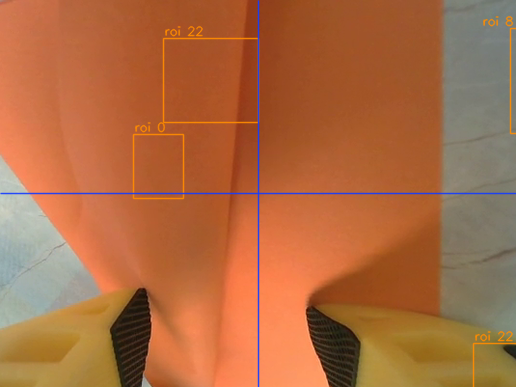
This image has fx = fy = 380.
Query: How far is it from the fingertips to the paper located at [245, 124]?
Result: 5 cm.
